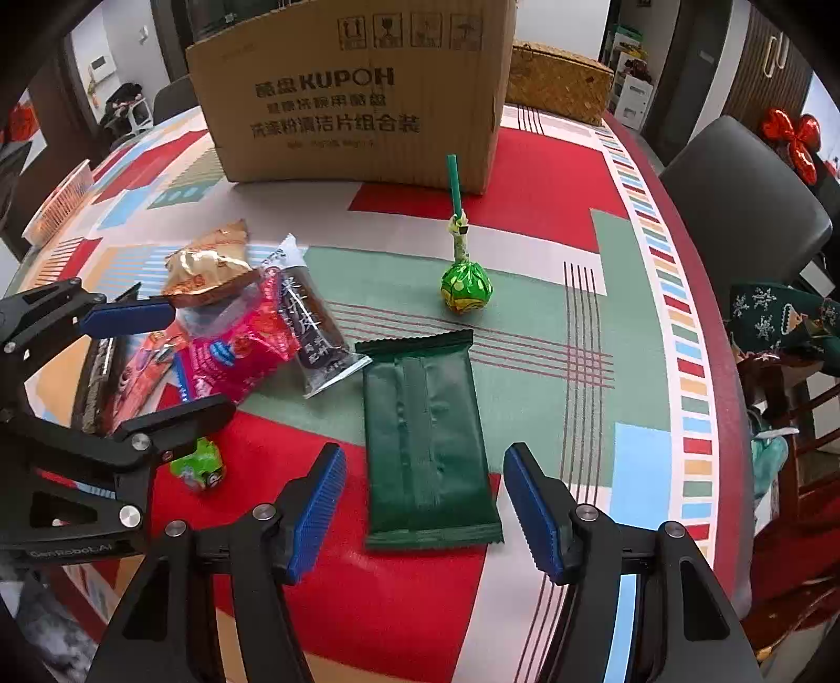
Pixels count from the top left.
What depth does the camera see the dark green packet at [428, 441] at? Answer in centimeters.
12.5 centimeters, roughly.
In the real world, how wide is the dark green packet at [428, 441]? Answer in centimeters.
About 4.7 centimeters, judging by the image.
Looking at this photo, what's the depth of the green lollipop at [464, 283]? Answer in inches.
I'd estimate 5.7 inches.
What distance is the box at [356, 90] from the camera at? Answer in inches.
Somewhere near 5.6 inches.
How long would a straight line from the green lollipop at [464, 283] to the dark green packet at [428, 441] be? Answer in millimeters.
My estimate is 72 millimeters.
